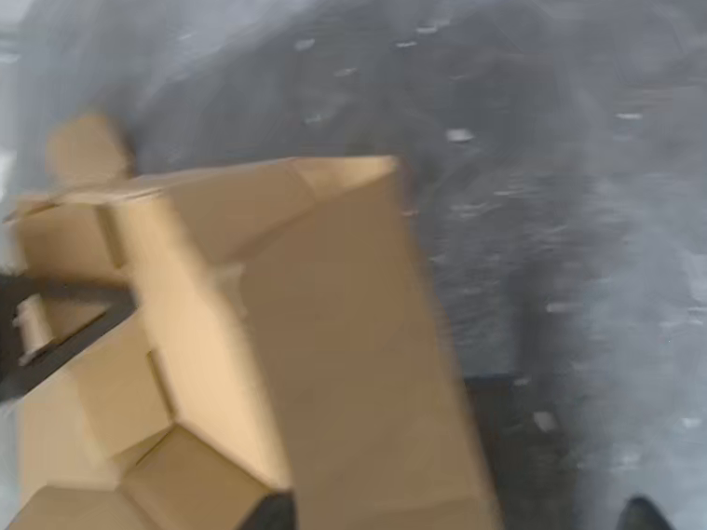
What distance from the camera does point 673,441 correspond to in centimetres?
18.4

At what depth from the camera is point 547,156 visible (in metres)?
0.21

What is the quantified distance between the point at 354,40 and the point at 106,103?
347 mm

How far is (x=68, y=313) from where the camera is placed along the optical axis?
414 millimetres

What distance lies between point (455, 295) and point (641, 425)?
85 mm

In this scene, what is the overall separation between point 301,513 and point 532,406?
0.387ft

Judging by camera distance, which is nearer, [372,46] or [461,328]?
[461,328]

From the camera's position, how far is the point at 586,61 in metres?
0.19

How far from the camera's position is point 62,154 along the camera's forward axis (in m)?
0.60

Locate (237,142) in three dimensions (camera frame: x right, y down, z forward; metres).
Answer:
(-0.067, -0.071, 0.388)

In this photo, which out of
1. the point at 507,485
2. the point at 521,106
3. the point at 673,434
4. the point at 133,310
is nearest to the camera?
the point at 673,434

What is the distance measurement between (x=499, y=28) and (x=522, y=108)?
31 millimetres

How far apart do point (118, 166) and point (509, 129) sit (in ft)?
1.30

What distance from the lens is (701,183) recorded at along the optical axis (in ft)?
0.55

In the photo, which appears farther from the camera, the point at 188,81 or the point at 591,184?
the point at 188,81

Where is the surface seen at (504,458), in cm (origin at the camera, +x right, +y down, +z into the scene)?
(5.7, 6.6, 23.9)

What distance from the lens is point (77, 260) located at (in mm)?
407

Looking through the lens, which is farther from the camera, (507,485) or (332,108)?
(332,108)

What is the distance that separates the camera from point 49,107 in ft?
2.35

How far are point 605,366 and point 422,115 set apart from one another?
0.12 metres

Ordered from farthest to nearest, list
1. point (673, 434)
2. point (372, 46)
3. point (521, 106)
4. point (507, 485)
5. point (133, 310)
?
point (133, 310)
point (372, 46)
point (507, 485)
point (521, 106)
point (673, 434)

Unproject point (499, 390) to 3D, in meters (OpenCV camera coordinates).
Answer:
(0.056, 0.043, 0.238)

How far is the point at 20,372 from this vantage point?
0.40 meters
